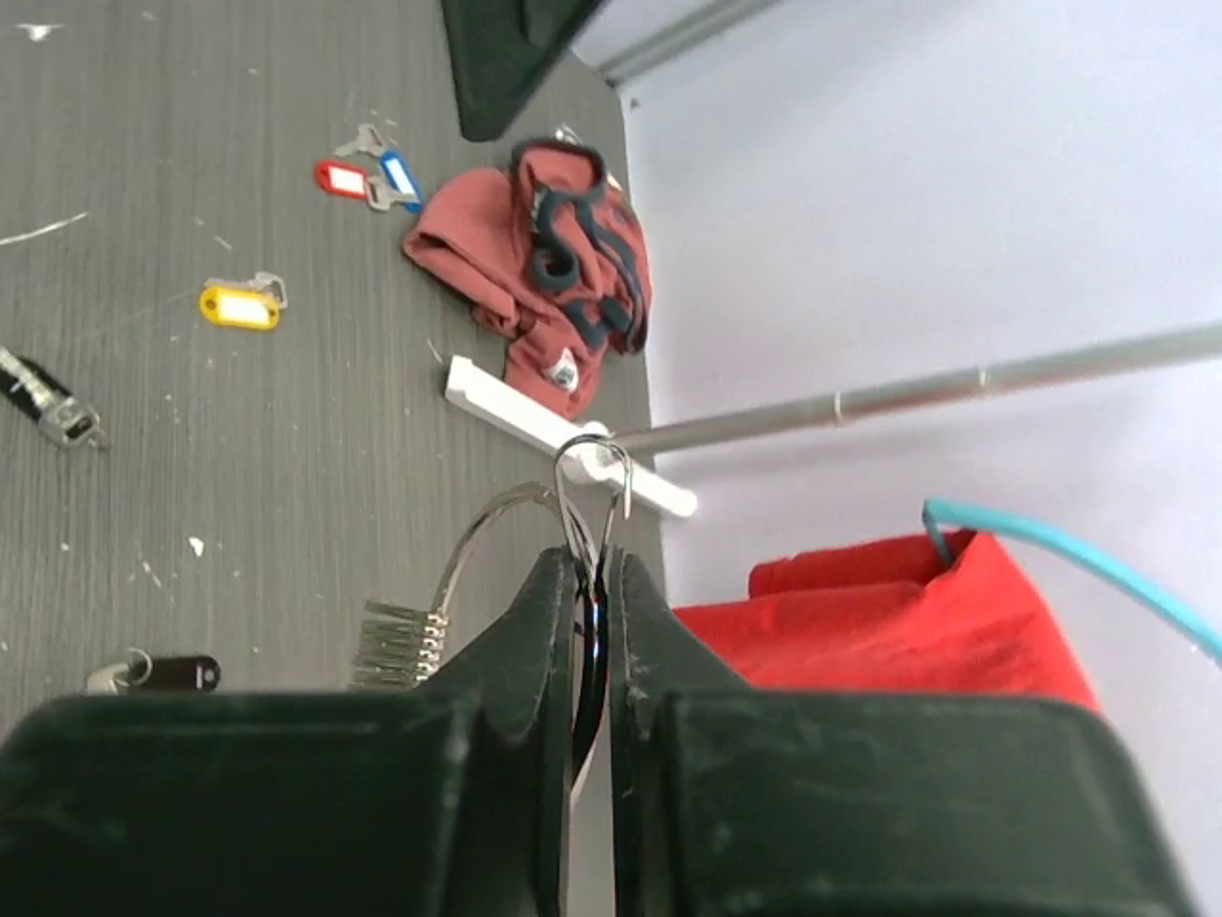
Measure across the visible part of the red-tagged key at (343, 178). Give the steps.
Real span: about 3.7 cm
Endpoints: (316, 173), (365, 183)
Span in the image = sqrt((365 - 316)^2 + (183 - 173)^2) = 50 px
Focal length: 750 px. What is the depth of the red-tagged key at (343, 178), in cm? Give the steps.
Depth = focal length * real span / span in the image = 750 * 3.7 / 50 = 55.5 cm
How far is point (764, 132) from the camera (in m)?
0.848
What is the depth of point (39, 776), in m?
0.032
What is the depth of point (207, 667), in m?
0.397
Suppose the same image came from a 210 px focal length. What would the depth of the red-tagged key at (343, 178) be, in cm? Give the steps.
Depth = focal length * real span / span in the image = 210 * 3.7 / 50 = 15.5 cm
